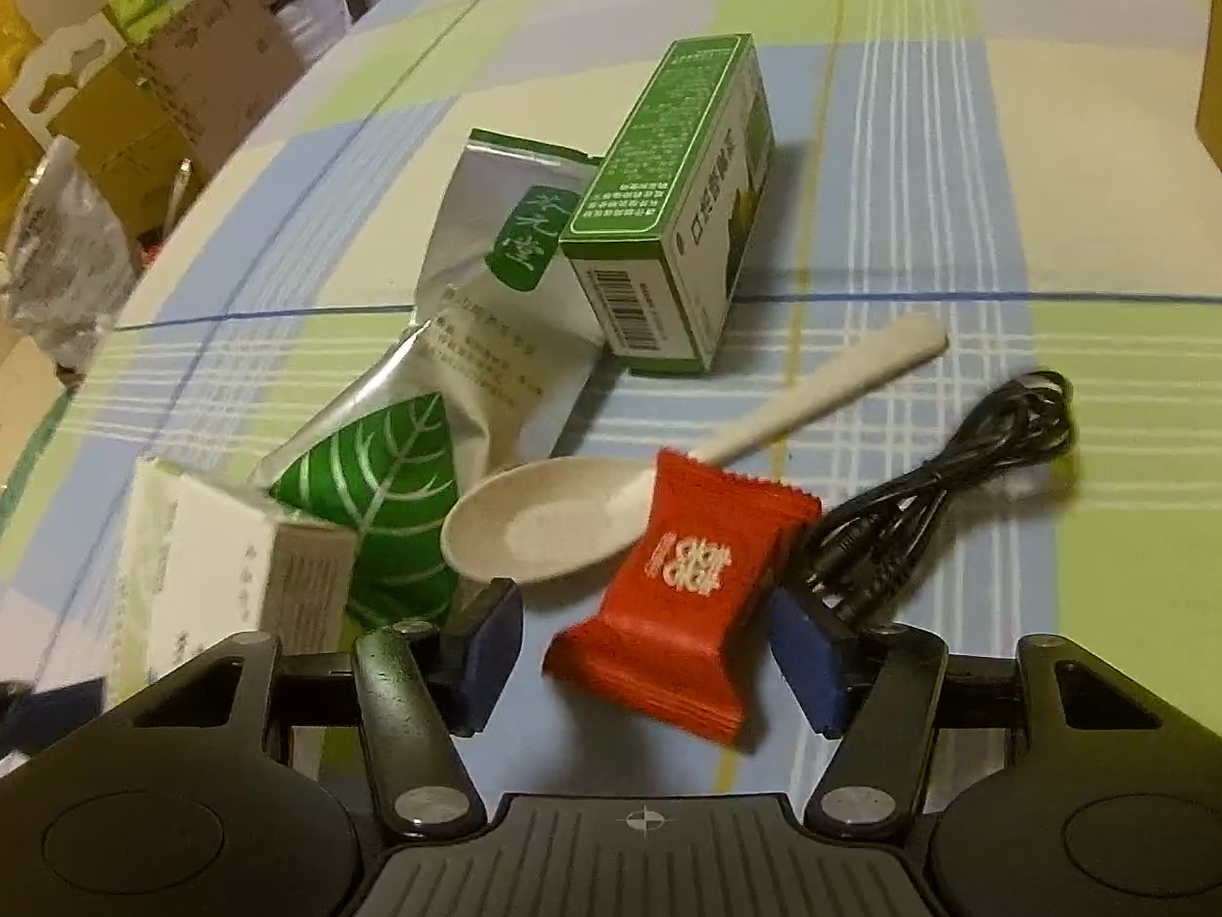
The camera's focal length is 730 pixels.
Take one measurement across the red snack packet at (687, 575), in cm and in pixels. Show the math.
Physical size ~ 6.0 cm
Endpoints: (636, 710), (727, 473)
Size in the image = sqrt((727 - 636)**2 + (710 - 473)**2) = 254 px
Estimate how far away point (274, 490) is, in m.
0.19
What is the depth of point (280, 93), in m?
1.12
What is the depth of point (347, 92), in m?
0.46
